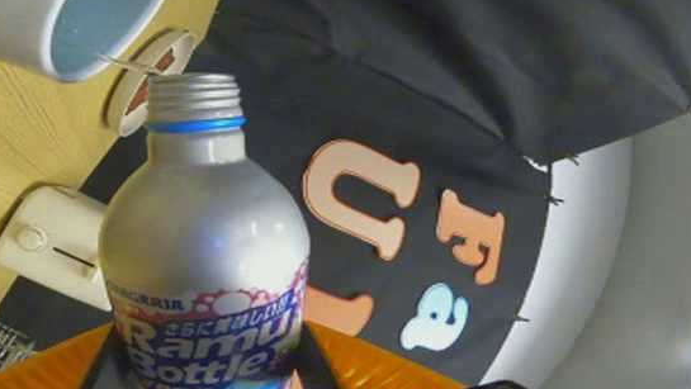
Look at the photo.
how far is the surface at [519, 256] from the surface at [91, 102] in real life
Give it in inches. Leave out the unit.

45.4

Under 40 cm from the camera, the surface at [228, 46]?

No

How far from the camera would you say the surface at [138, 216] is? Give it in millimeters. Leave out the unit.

96

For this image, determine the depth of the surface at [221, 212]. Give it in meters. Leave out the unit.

0.100

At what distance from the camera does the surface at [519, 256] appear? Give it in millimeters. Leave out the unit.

1146

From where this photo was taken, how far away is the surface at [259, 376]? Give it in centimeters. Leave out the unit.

12.1

